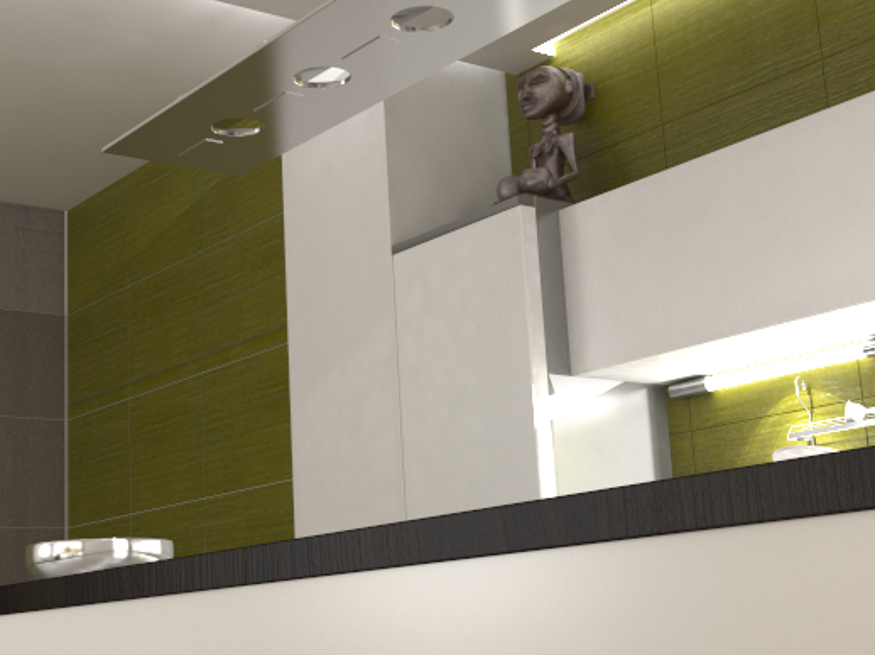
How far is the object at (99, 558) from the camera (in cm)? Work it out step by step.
Edges: (26, 564), (173, 544)
Physical size ~ 31.7 cm
Size in pixels = sqrt((173 - 26)**2 + (564 - 544)**2) = 148 px
Focal length ~ 1500 px
Depth = focal length * physical size / size in pixels = 1500 * 31.7 / 148 = 321.3 cm
